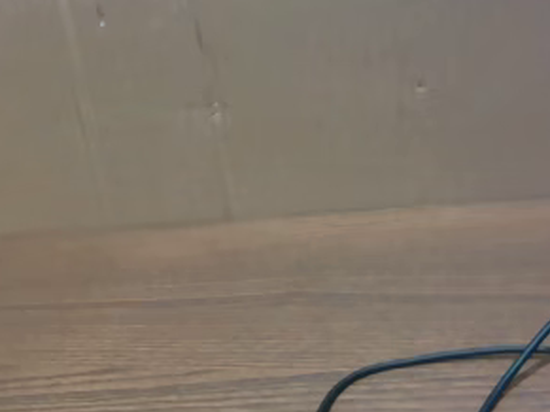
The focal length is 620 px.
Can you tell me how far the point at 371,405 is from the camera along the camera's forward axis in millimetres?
373

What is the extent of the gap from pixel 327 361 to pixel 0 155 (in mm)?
462

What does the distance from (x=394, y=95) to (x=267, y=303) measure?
23.0 cm

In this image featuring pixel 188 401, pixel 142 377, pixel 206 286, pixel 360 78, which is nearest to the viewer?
pixel 188 401

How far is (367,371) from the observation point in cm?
40.3

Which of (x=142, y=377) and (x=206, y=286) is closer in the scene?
(x=142, y=377)

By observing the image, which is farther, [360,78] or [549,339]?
[360,78]

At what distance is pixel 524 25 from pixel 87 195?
0.449 metres

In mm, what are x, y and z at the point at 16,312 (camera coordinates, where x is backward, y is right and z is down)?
(-533, -240, 99)

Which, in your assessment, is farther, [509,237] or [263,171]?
[263,171]

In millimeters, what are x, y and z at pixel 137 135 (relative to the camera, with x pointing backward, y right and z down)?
(-638, -147, -75)

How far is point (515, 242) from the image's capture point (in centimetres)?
53.7

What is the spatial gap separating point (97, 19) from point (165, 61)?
8.0cm

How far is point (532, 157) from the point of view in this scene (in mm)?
592

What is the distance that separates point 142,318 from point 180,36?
0.906ft

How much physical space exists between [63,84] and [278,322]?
354mm

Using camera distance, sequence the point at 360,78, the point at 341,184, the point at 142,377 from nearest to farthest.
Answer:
the point at 142,377 < the point at 360,78 < the point at 341,184

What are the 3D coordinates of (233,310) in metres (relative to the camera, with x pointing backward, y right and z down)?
(-0.492, -0.035, 0.085)

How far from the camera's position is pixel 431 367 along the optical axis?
40.0 centimetres

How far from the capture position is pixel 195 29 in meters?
0.591

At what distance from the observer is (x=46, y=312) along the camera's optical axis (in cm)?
52.6

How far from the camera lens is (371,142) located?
60.8 centimetres

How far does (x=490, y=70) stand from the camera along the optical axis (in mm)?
571
